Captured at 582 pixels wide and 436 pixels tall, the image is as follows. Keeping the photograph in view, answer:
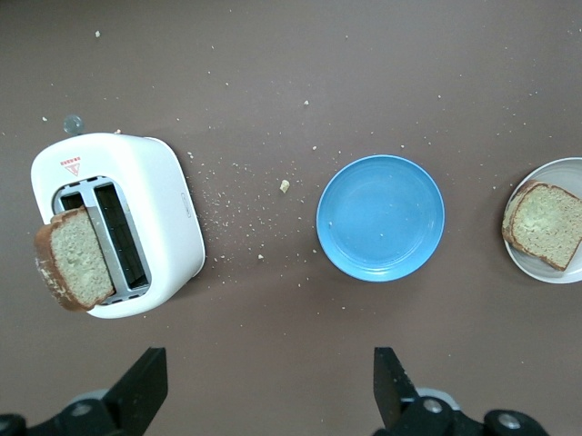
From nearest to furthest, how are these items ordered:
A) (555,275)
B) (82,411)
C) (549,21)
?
(82,411) → (549,21) → (555,275)

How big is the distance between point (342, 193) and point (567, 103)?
371 mm

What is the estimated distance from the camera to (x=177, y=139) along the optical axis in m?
0.55

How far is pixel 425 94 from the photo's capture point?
535 mm

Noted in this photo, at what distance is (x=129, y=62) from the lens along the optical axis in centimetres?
53.1

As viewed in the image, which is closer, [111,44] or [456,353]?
[111,44]

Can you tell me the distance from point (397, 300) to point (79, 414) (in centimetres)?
54.5

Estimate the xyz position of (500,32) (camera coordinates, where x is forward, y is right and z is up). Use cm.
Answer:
(52.0, 30.8, 28.3)

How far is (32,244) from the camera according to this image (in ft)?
1.90

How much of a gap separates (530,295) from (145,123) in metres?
0.68

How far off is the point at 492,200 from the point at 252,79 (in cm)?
42.3

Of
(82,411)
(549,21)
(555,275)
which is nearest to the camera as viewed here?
(82,411)

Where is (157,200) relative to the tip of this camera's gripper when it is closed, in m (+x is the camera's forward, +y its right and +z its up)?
(0.266, -0.157, 0.089)

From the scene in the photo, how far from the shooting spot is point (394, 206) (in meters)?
0.56

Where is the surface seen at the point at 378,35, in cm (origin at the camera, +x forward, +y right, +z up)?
(52.3, 12.6, 27.8)

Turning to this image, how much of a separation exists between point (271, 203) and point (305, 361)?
277mm

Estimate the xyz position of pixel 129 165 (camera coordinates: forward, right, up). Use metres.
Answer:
(0.403, -0.189, 0.065)

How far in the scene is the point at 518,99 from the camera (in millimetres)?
534

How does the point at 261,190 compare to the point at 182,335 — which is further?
the point at 182,335

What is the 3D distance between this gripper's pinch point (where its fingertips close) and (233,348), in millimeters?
474

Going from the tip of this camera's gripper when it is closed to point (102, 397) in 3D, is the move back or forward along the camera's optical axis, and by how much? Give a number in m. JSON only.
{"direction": "back", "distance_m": 0.050}

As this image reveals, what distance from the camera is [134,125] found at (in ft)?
1.79

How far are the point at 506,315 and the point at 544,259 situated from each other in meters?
0.11

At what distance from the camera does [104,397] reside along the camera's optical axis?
114 mm

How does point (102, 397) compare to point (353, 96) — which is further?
point (353, 96)

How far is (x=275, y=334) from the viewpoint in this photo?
598 mm

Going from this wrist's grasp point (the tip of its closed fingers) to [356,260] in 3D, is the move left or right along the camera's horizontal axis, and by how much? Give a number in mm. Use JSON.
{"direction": "right", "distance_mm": 111}
